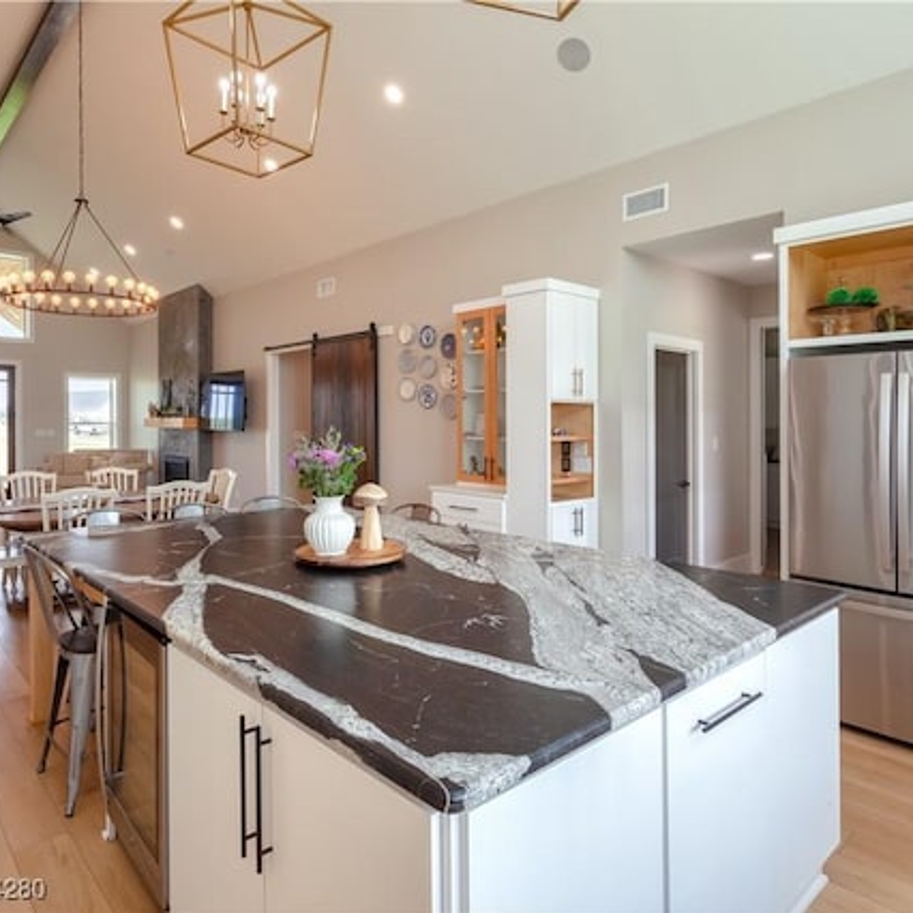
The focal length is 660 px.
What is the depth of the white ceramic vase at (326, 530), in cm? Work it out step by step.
Endpoints: (329, 496), (329, 558)
Real size ≈ 21.1 cm
Apparent size = 558 - 496 = 62 px
Depth = focal length * real size / apparent size = 660 * 21.1 / 62 = 224.6 cm
